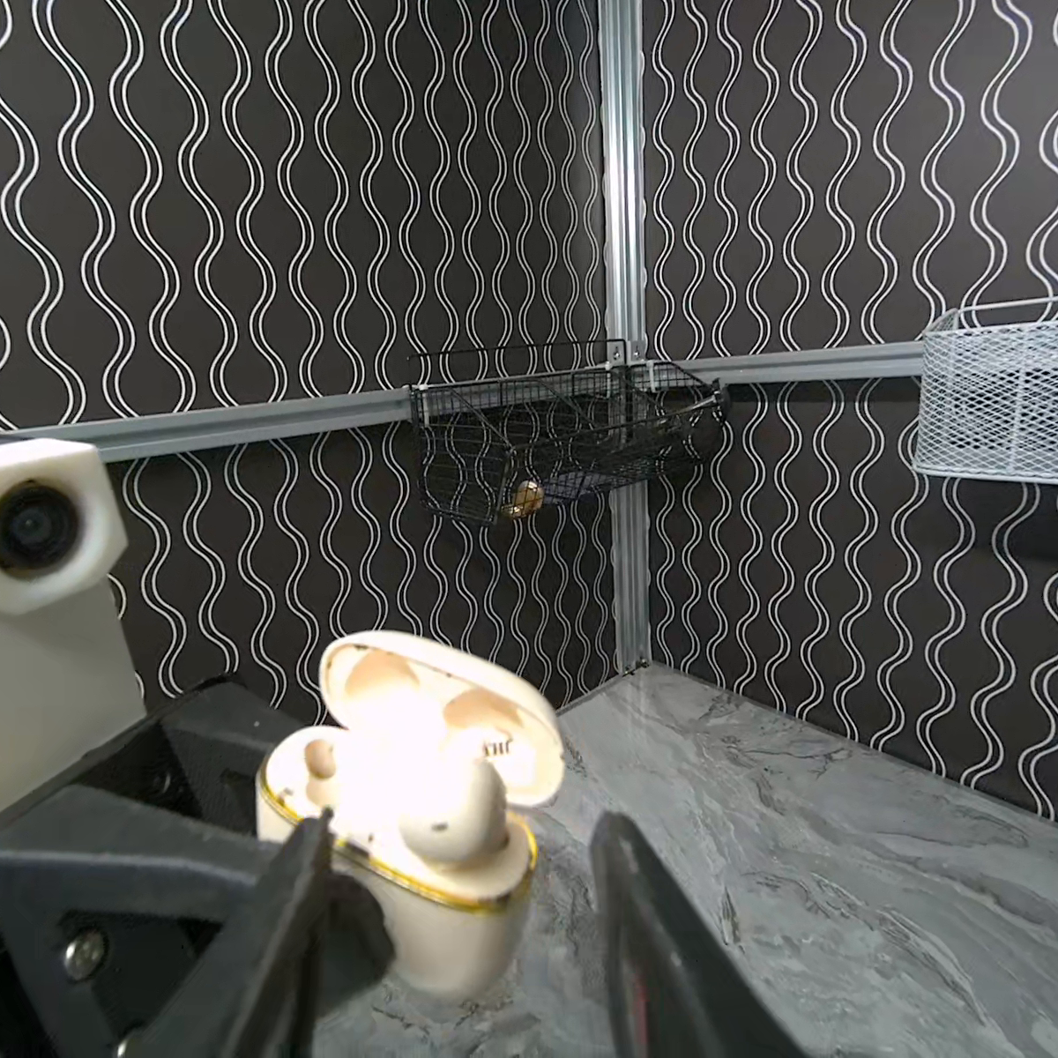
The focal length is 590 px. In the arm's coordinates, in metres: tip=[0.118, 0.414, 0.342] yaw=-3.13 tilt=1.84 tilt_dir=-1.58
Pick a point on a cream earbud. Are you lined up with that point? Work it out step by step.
Cream earbud: pixel (456, 809)
Going straight down, the gripper lands at: (457, 851)
Gap right in the image ≈ 0.000 m
Gap up in the image ≈ -0.002 m
Image right, in the arm's axes = (cos(yaw), sin(yaw)) = (cos(-3.13), sin(-3.13)) = (-1.000, -0.012)
Image up, in the arm's axes = (-sin(yaw), cos(yaw)) = (0.012, -1.000)
Move = gap right × image right + gap up × image up = 0.000 × (-1.000, -0.012) + (-0.002) × (0.012, -1.000) = (0.000, 0.002) m
Target = tip + move = (0.118, 0.414) + (0.000, 0.002) = (0.118, 0.416) m
Length of the move = √(0.000² + 0.002²) = 0.002 m
Lined up (within 0.02 m)? 0.002 < 0.02, so yes
